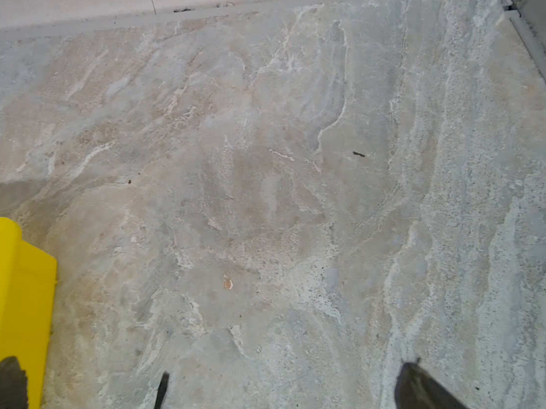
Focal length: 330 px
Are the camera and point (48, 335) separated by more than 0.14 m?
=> Yes
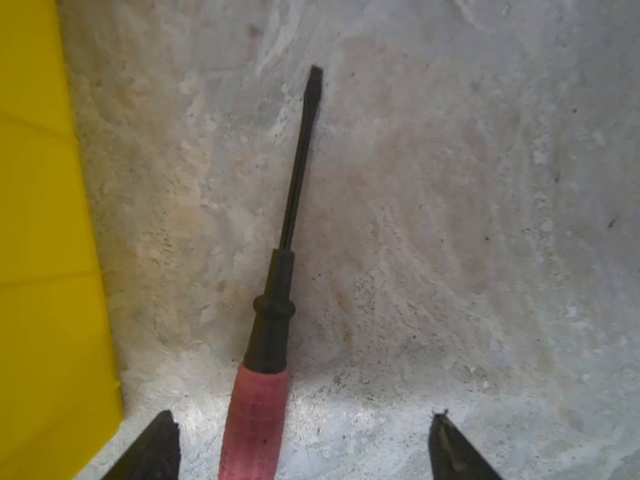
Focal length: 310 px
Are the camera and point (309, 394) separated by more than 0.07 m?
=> Yes
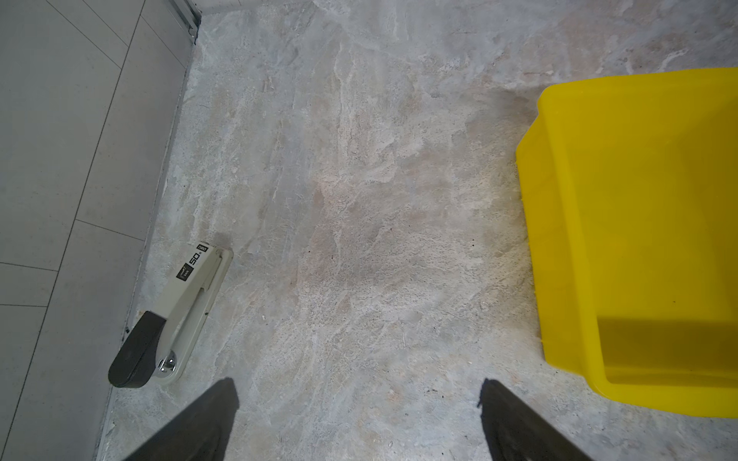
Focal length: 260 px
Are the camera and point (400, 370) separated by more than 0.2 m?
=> Yes
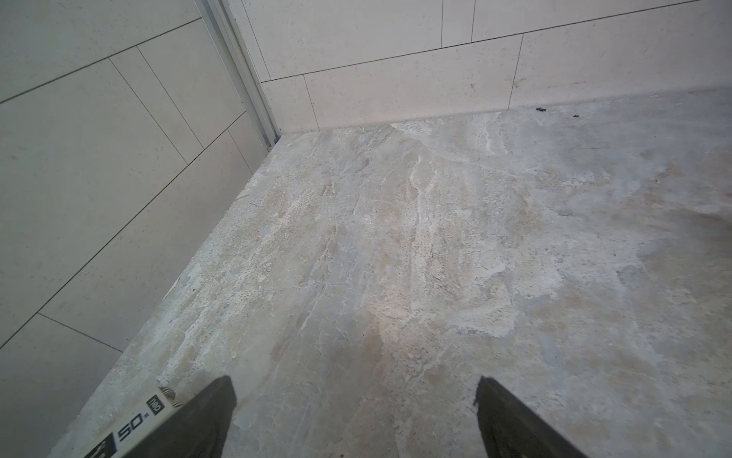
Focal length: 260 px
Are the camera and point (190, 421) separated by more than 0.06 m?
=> Yes
